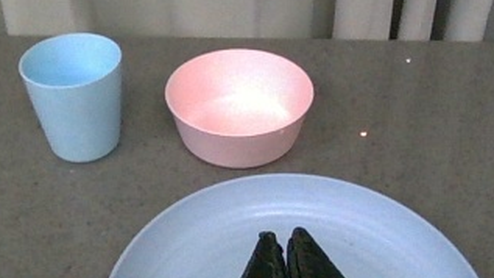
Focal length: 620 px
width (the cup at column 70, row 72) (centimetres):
7
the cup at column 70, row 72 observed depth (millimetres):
512
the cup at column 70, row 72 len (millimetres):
104
